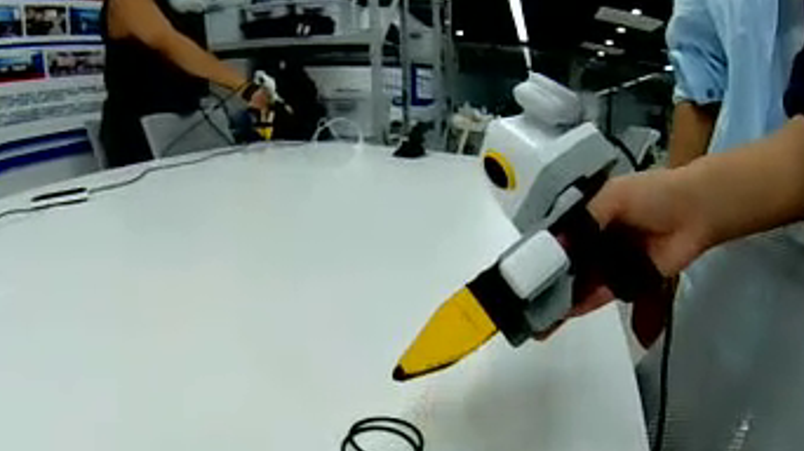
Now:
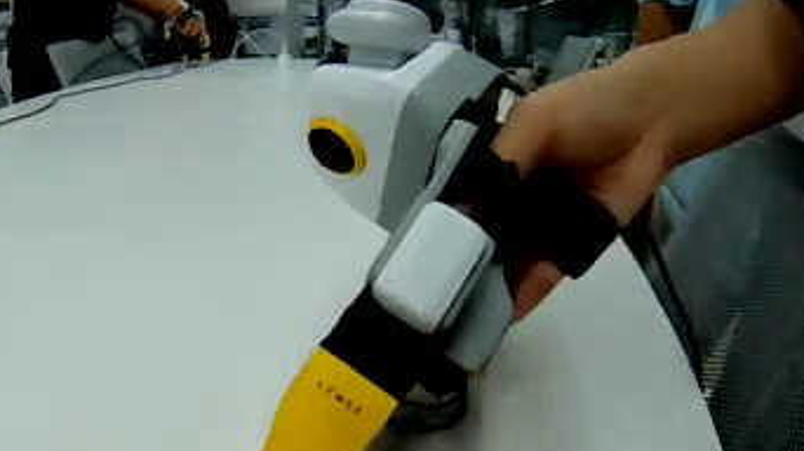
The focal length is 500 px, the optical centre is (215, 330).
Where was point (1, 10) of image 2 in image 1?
[100, 73]
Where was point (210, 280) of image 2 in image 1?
[247, 351]
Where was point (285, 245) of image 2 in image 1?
[314, 328]
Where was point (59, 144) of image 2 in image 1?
[145, 218]
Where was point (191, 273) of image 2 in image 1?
[234, 344]
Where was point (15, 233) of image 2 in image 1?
[99, 296]
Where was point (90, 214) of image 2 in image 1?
[163, 287]
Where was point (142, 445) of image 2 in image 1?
out of view
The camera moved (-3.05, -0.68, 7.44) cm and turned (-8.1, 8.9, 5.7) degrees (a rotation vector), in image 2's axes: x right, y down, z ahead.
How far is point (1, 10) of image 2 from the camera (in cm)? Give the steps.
In image 1: (100, 73)
Lens distortion: too large to triangulate
Depth by eye ≈ 199.7 cm
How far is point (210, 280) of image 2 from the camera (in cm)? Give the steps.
In image 1: (247, 351)
Lens distortion: small
Corrected for the turn = (247, 351) rotated by (8.1, -8.9, -5.7) degrees = (168, 281)
Parallax in x = 168 - 210 = -42 px
Pixels from centre = 168 - 215 = -47 px
Depth = (focal length · move right - pixels from centre · move ahead) / parallax = (500 · (-3.05) - (-47) · 7.44) / (-42) = (-1525 - (-349.68)) / (-42) = -1175.32 / (-42) = 28.0 cm
